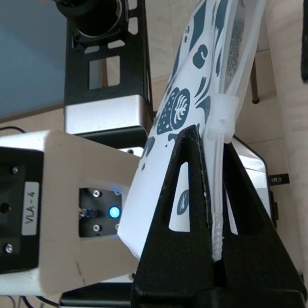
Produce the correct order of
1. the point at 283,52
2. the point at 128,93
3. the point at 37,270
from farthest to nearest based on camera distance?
the point at 128,93, the point at 283,52, the point at 37,270

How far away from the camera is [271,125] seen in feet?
3.517

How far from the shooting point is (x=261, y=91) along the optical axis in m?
1.116

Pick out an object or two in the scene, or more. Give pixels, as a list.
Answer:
- bag (197, 67)

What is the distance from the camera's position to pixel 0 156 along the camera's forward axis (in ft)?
0.826

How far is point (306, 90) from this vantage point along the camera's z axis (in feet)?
0.881

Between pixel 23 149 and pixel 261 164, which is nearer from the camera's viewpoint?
pixel 23 149

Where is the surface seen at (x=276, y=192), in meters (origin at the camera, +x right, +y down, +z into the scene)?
(0.375, 0.116, 0.943)

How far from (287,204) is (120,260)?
731mm

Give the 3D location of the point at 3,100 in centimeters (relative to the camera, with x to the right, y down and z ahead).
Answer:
(-63.6, -22.9, 137.4)

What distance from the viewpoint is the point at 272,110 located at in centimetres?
108.6

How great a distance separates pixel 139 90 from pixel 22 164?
306 mm

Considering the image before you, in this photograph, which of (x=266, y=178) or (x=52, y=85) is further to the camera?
(x=52, y=85)

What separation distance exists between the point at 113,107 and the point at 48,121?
3.610 feet

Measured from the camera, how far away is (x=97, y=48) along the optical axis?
1.918 feet

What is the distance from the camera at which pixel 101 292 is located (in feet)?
1.578

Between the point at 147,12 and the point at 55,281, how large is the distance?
1.442m

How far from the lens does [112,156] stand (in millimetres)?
393
